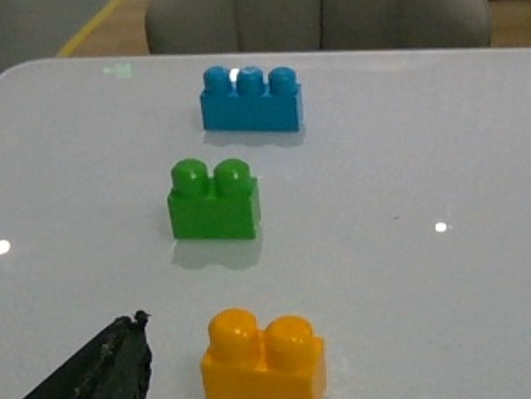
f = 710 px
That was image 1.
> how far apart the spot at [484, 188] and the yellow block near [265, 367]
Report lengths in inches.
~11.6 inches
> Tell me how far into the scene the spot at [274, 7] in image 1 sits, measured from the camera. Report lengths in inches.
~40.9 inches
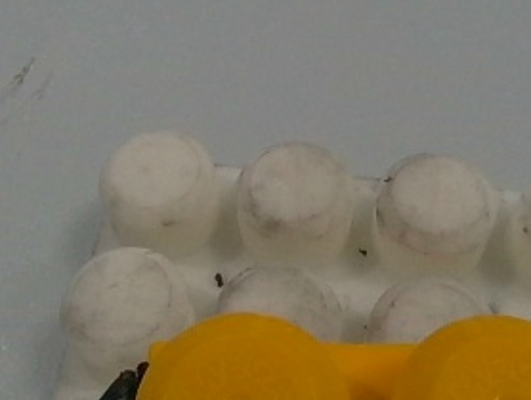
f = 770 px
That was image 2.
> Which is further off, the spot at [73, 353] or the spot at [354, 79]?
the spot at [354, 79]
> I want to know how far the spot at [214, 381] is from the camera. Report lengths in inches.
~3.5 inches
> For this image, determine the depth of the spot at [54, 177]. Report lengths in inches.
~8.4 inches
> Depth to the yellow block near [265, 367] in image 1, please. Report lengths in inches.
~15.3 inches
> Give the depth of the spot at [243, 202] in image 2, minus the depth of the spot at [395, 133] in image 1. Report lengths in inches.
-19.9 inches
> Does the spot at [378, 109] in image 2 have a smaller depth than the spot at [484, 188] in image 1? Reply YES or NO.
YES
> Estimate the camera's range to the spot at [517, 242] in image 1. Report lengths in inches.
~20.7 inches
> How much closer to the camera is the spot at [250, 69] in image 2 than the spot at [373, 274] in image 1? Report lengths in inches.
11.0 inches
